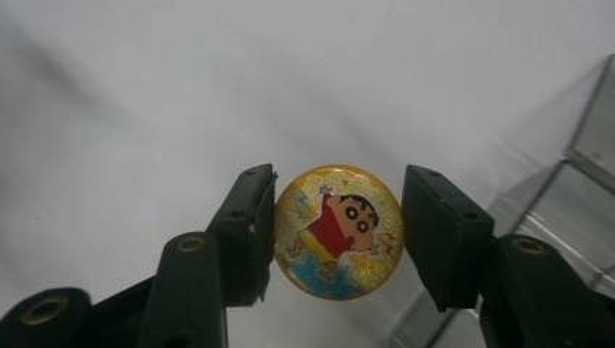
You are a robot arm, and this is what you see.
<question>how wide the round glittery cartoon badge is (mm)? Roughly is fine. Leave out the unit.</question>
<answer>35</answer>
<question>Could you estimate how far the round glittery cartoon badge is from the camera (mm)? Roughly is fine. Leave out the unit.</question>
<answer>85</answer>
